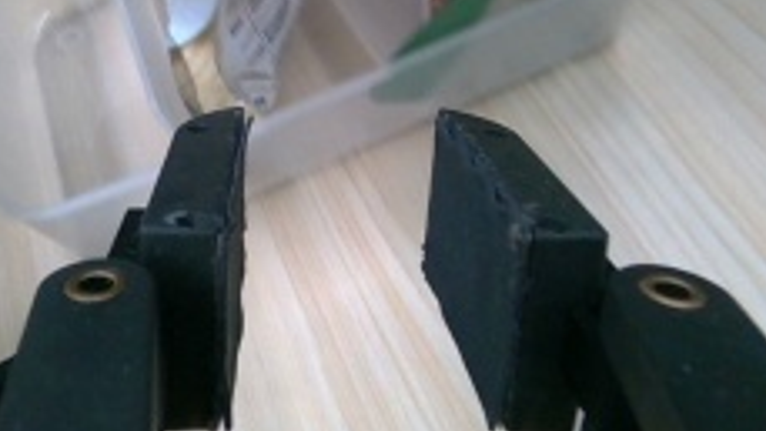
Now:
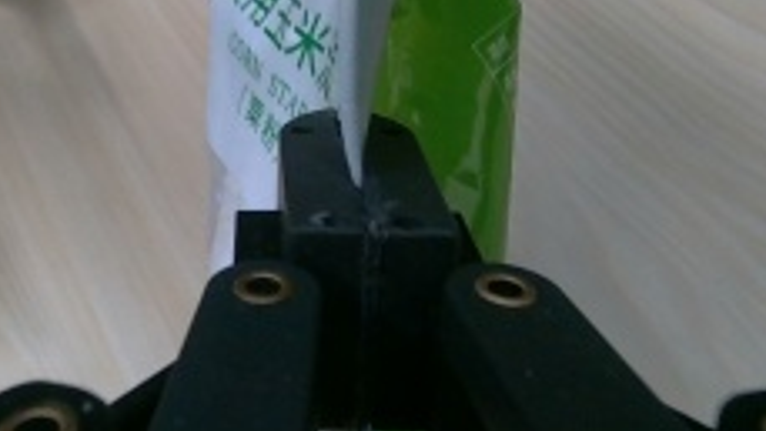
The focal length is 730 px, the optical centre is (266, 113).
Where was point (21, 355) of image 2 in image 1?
out of view
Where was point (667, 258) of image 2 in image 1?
out of view
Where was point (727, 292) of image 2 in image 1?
out of view
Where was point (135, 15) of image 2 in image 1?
[279, 350]
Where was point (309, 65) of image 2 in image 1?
out of view
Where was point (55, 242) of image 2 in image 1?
out of view
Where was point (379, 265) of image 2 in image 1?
on the gripper
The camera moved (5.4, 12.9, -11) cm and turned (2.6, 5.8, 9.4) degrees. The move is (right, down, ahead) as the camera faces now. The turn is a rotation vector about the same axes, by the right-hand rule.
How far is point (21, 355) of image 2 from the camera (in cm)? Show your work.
Match in image 1: out of view, so can't triangulate
Estimated depth ≈ 25.0 cm
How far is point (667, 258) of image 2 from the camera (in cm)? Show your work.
Match in image 1: out of view, so can't triangulate
Estimated depth ≈ 21.9 cm
